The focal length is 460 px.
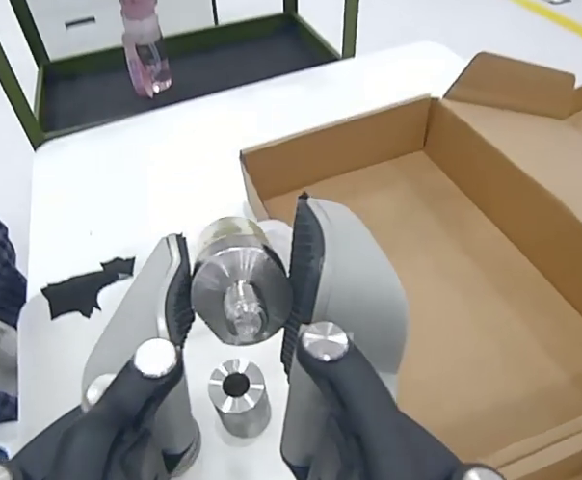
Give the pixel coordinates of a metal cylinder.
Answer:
(232,296)

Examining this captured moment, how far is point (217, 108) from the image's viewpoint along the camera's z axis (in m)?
0.607

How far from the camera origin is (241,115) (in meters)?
0.594

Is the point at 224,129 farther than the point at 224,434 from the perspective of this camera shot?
Yes

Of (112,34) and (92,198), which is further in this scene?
(112,34)

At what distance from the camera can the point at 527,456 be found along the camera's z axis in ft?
0.814

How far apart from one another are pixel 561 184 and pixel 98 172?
484mm

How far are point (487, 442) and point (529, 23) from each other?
2207 mm

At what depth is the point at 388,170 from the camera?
0.495 meters

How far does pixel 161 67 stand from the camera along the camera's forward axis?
1.011 meters

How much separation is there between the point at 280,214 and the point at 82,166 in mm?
271

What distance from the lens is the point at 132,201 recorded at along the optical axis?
0.502m

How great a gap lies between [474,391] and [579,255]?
0.133m

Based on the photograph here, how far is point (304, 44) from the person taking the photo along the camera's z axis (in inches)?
43.51

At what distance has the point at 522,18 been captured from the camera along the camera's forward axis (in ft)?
6.752

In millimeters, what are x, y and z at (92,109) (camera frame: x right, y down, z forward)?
(-449, -292, 987)

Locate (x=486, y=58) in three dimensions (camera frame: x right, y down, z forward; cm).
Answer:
(19.0, -18.0, 46.0)
